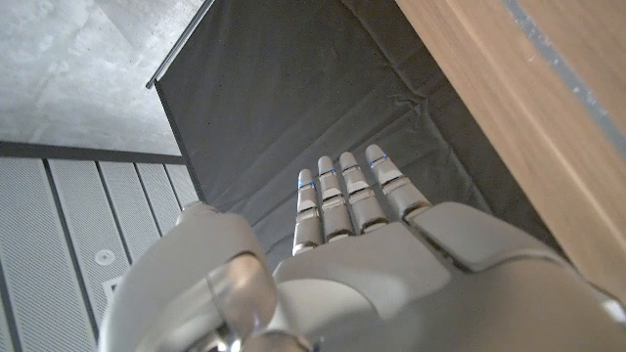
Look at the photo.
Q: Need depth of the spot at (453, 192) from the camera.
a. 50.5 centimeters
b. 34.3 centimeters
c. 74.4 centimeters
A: a.
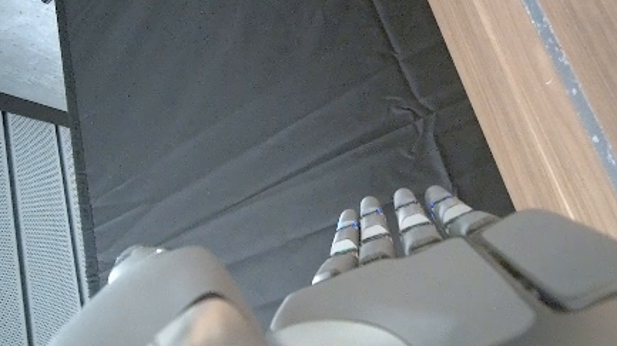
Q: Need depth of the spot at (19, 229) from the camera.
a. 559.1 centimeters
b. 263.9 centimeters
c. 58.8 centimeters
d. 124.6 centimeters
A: d.
